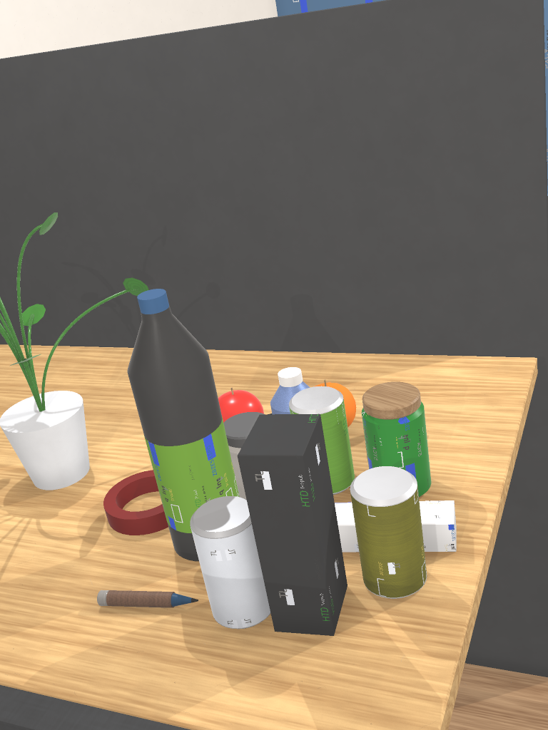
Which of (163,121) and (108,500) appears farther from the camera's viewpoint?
(163,121)

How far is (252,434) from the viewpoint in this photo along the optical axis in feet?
2.529

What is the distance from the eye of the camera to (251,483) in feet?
2.472

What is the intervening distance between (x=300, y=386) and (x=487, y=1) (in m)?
0.586

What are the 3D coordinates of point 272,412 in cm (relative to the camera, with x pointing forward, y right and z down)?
(106.7, -0.1, 6.1)

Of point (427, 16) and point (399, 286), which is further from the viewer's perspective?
point (399, 286)

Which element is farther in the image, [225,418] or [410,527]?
[225,418]

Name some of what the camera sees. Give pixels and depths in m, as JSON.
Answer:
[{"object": "bottle", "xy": [179, 418], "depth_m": 0.871}, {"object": "jar", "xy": [397, 430], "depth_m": 0.941}]

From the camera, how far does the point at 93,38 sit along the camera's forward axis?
333.5 cm

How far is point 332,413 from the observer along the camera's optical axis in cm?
97.8

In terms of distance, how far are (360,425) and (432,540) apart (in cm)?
29.3

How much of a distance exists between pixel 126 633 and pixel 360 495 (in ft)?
0.941

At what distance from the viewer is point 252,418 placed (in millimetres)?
1025

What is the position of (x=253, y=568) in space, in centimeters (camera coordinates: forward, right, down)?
(81.7, -2.0, 19.9)

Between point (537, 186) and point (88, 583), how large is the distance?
0.829 meters

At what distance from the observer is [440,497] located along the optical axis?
986mm

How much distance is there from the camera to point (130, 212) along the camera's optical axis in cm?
150.9

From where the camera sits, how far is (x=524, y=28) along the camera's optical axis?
1.132 meters
